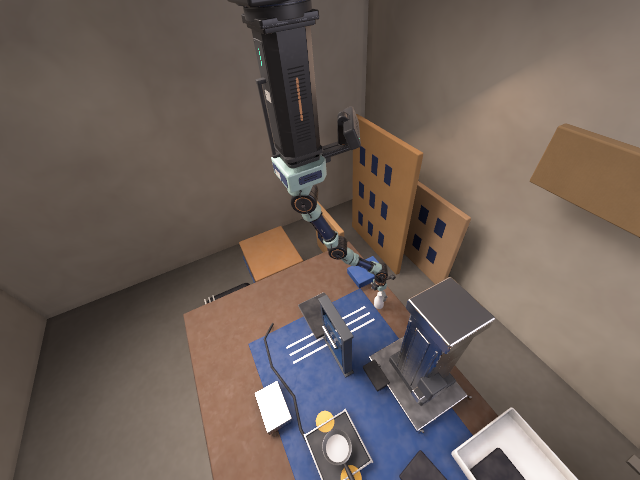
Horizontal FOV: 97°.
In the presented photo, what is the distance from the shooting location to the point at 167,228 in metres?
2.849

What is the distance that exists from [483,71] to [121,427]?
11.590ft

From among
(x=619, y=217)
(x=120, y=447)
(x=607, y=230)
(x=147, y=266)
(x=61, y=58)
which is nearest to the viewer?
(x=619, y=217)

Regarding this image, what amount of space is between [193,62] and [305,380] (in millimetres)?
2340

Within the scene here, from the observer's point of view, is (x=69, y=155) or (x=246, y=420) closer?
(x=246, y=420)

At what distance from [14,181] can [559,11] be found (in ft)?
11.522

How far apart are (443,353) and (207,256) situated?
9.389 ft

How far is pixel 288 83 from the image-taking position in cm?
84.9

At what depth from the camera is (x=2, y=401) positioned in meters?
2.093

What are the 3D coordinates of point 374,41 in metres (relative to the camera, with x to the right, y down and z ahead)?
(0.488, -1.779, 2.536)

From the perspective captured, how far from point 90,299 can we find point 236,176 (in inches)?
78.47

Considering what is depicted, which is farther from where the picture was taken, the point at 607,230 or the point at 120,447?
the point at 120,447

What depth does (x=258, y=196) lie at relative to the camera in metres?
3.113

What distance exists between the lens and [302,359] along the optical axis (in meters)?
1.615

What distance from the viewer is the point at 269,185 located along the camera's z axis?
121.71 inches

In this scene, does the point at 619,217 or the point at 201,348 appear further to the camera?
the point at 201,348

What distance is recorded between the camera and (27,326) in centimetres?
258.3

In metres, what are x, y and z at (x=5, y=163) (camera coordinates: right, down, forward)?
(-2.203, -0.536, 1.983)

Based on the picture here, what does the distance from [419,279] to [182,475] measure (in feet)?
7.998

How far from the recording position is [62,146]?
2070 millimetres

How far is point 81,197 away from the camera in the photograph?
91.66 inches

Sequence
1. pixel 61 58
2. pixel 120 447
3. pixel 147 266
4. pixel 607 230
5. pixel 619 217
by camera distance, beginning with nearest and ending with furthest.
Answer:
pixel 619 217 < pixel 607 230 < pixel 61 58 < pixel 120 447 < pixel 147 266

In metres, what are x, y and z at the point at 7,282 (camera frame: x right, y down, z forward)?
(-2.725, 0.371, 2.468)
